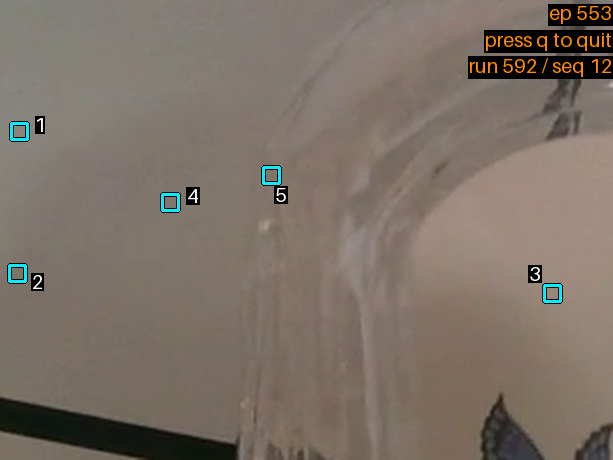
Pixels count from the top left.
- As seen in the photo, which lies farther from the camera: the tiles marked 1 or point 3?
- the tiles marked 1
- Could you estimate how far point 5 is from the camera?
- 4.9 in
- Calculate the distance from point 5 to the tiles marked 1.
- 1.3 in
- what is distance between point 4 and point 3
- 2.7 in
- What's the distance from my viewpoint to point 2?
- 4.8 in
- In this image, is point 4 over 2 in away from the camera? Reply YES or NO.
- YES
